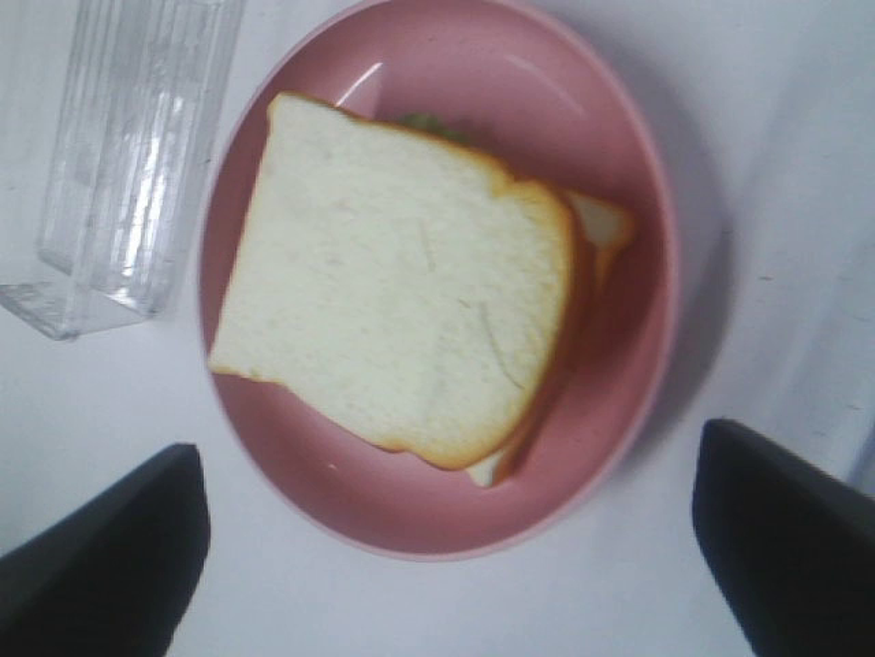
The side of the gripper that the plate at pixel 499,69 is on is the right.
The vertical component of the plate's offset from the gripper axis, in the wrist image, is 6.3 cm up.
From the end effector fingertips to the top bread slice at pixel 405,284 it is 11.2 cm.
